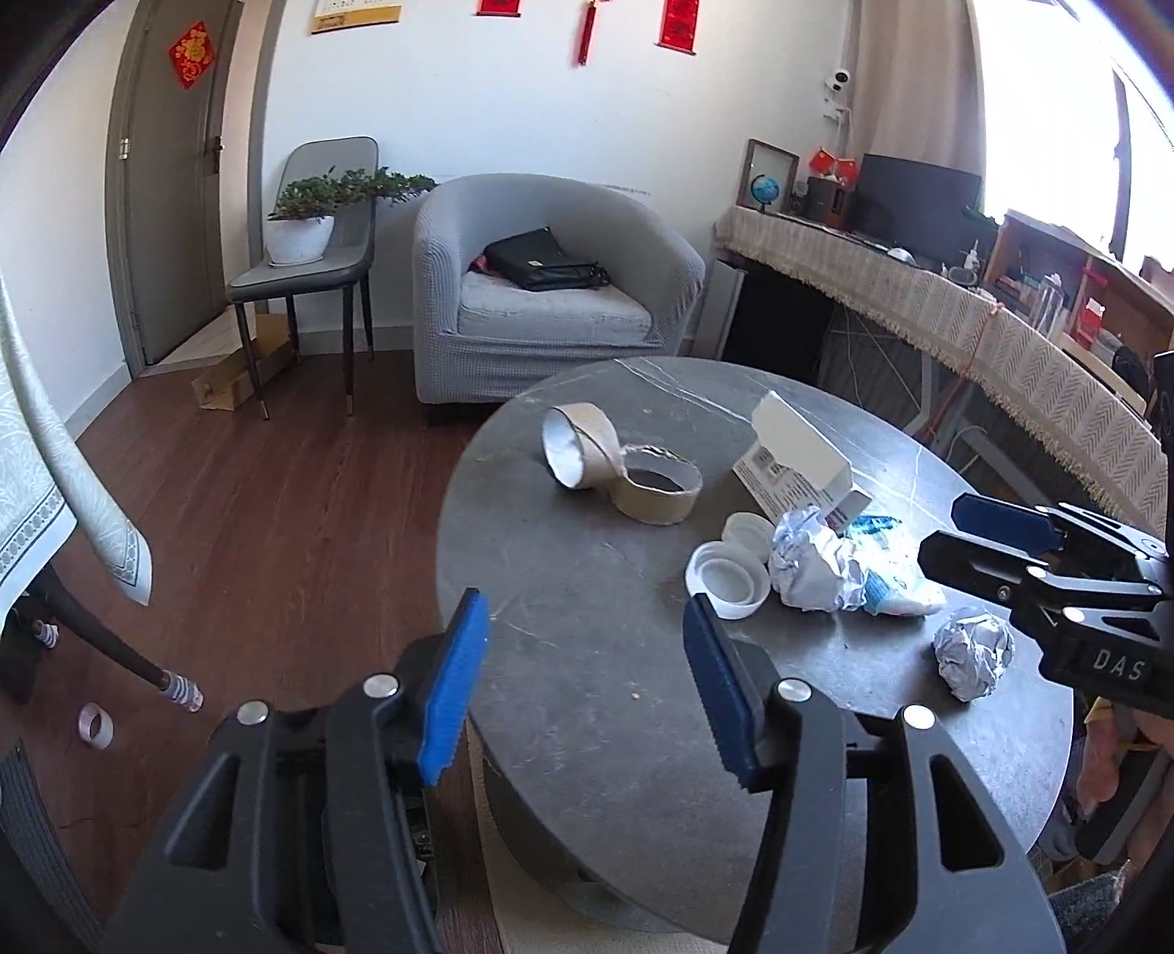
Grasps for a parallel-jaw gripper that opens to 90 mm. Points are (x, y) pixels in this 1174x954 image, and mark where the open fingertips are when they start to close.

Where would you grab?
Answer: [[622, 439], [625, 517]]

